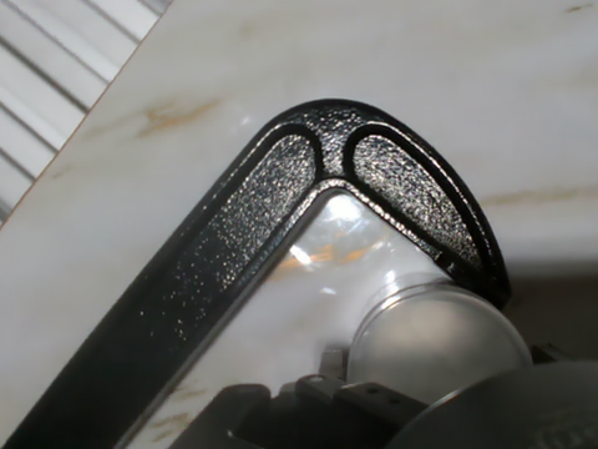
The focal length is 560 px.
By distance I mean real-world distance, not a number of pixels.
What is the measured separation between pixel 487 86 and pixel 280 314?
0.150 meters

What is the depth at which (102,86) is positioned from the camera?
300 millimetres

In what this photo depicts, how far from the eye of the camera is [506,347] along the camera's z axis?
186mm

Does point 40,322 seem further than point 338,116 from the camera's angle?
Yes

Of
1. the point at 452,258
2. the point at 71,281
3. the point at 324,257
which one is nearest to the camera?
the point at 452,258

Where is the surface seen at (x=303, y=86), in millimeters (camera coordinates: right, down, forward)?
(2, -69, 281)

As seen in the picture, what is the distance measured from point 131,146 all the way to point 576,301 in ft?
0.760

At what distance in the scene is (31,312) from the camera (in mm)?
300

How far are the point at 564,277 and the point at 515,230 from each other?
0.105ft

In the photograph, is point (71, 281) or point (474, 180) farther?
point (71, 281)

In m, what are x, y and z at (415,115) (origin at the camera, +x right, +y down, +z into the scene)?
(0.057, -0.053, 0.272)

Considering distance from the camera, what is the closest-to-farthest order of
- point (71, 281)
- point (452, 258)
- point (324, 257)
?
point (452, 258) → point (324, 257) → point (71, 281)

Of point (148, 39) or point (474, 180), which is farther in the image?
point (148, 39)

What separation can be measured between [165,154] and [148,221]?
0.115ft

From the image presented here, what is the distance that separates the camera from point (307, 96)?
11.06 inches

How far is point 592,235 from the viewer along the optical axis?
0.258 meters

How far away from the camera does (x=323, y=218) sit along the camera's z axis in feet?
0.905

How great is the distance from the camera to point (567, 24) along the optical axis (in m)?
0.262

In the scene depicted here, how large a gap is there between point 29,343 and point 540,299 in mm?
256

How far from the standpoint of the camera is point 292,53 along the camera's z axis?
283mm

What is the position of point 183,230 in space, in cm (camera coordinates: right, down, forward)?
(-5.5, 0.3, 27.6)

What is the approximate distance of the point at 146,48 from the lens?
0.296 m

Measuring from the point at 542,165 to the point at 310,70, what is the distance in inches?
4.79
